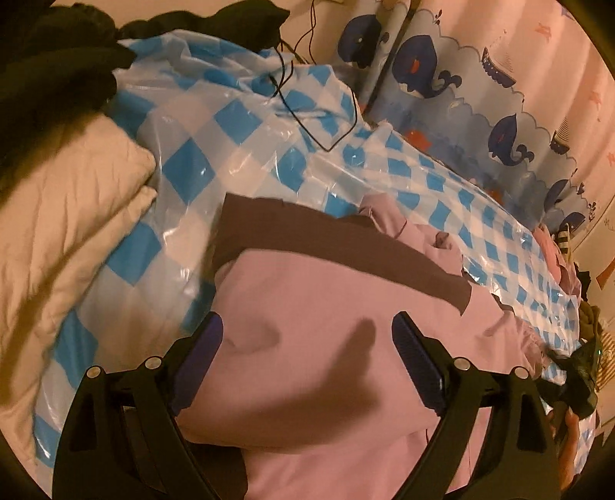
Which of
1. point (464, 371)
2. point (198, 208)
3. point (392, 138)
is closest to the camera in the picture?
point (464, 371)

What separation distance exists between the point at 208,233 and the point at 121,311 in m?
0.11

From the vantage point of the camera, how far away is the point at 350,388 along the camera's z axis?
115 millimetres

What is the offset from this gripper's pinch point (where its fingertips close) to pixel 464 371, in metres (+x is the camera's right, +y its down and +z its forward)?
(0.056, 0.008, -0.070)

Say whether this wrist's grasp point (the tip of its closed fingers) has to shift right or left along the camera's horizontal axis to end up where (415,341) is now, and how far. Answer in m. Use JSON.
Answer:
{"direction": "right", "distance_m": 0.046}

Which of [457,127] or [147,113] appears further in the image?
[457,127]

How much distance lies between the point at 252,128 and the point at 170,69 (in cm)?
13.9

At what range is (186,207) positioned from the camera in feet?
0.67

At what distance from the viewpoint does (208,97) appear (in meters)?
0.22

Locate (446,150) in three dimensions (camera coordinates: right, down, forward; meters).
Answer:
(0.515, -0.361, 0.700)

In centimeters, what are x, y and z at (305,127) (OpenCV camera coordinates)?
(-0.1, -20.1, 35.6)

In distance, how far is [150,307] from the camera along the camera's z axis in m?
0.14

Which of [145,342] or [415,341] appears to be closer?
[415,341]

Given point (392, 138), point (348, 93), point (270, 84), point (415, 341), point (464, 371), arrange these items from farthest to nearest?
point (392, 138)
point (348, 93)
point (270, 84)
point (415, 341)
point (464, 371)

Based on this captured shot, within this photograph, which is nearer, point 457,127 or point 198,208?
point 198,208

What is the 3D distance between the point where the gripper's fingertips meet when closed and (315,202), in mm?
217

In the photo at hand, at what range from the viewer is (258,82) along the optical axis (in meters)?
0.29

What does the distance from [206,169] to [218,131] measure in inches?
2.06

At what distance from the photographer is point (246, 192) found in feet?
0.84

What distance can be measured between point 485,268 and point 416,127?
0.54m

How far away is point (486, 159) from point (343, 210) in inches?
31.24

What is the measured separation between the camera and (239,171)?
0.26 metres

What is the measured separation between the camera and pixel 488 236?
0.49 m

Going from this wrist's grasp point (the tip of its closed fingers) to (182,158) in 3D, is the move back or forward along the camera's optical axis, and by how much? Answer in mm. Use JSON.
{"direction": "forward", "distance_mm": 61}

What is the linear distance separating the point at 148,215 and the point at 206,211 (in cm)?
6.2

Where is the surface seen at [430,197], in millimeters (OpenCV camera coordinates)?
(262, -107, 440)

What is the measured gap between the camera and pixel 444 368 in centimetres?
6.6
